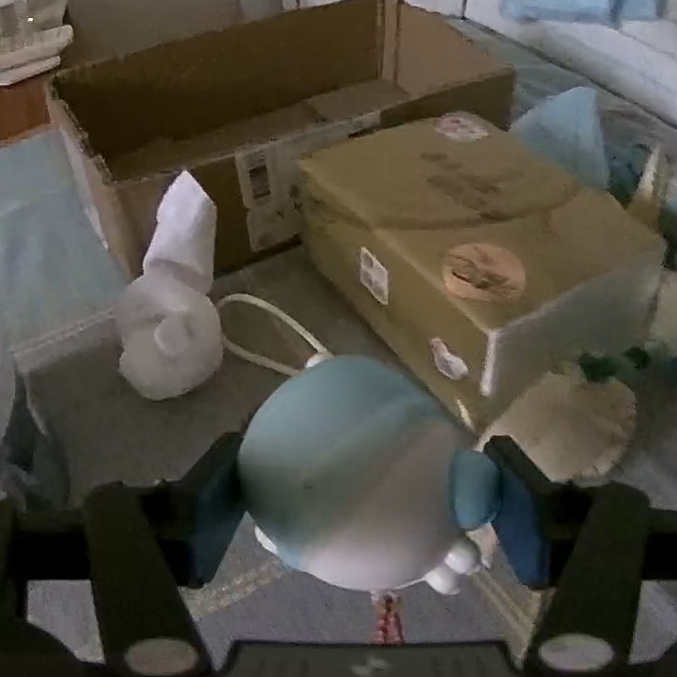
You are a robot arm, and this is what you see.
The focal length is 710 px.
Input: If the white plush bunny at 174,319 is towed to the left on screen, is it being pulled toward the round blue-and-white plush toy at 366,480?
Output: no
Input: After rotating the image 180 degrees, would the white plush bunny at 174,319 be shown lower than the cream soft pouch at 576,426?
Output: yes
Input: Advising a photographer using on-camera flash on two matching objects: which risks being underexposed, the cream soft pouch at 576,426 or the round blue-and-white plush toy at 366,480?
Output: the cream soft pouch
Input: If you swept your eyes up from the bottom edge of the picture, which of the round blue-and-white plush toy at 366,480 or the white plush bunny at 174,319 would you come to first?
Output: the round blue-and-white plush toy
Input: Looking from the camera, should the label 'the round blue-and-white plush toy at 366,480 is on the right of the white plush bunny at 174,319' be rejected?
Output: no
Input: Hit the cream soft pouch at 576,426 sideways toward the farthest side edge of the frame. Which way is that, left or right?
Output: left
